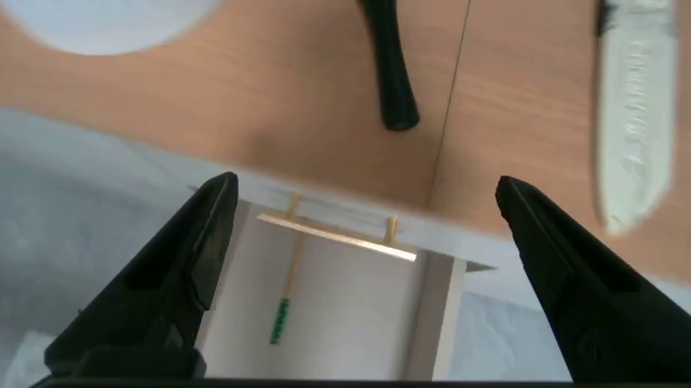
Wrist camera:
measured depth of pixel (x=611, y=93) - 0.21m
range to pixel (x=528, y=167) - 0.21m
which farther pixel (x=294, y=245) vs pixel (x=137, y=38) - Pixel (x=294, y=245)
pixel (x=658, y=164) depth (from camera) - 0.21m
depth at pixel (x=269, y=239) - 0.61m
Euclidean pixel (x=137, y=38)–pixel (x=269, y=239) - 0.44m
